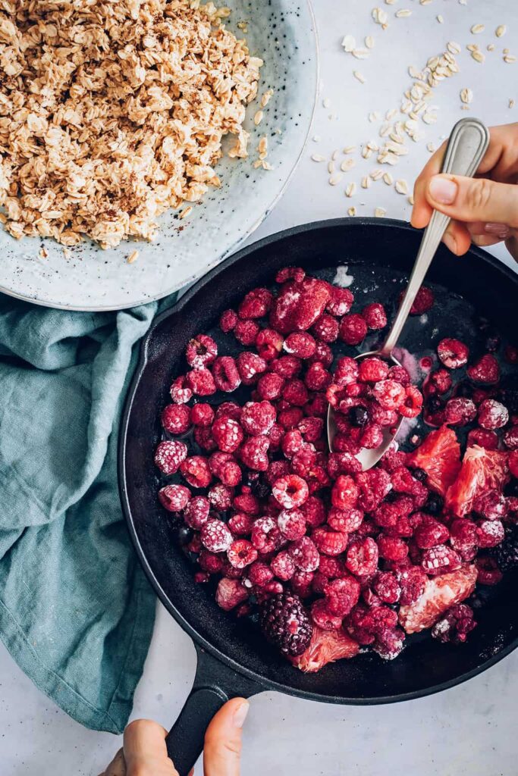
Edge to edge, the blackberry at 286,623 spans 25 mm.
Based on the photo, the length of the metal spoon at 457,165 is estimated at 178 mm.
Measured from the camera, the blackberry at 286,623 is 465 mm away.
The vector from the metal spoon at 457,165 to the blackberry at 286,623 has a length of 251 mm.
